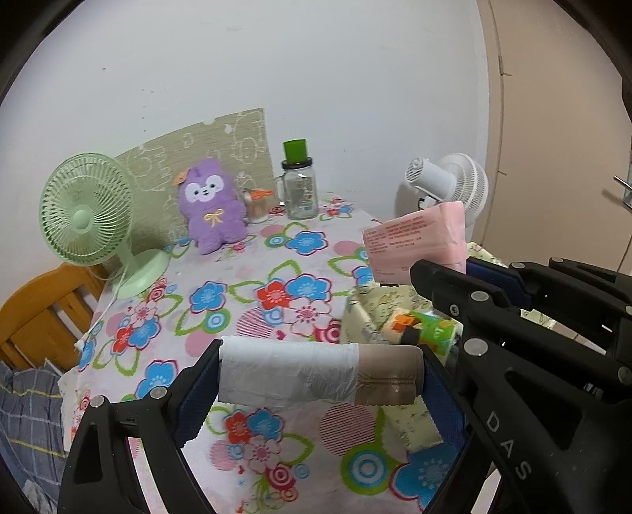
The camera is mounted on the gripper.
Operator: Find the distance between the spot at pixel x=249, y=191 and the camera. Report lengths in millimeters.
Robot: I'd estimate 572 mm.
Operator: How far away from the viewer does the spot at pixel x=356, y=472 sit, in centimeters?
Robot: About 17.4 cm.
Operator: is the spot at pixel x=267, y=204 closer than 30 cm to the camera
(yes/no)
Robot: No
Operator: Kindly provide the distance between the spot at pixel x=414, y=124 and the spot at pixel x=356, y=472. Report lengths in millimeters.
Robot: Around 951 mm.
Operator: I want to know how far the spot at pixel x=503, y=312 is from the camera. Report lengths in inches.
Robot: Estimated at 2.4 in.
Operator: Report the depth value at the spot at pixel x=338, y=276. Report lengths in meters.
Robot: Roughly 0.397 m from the viewpoint.
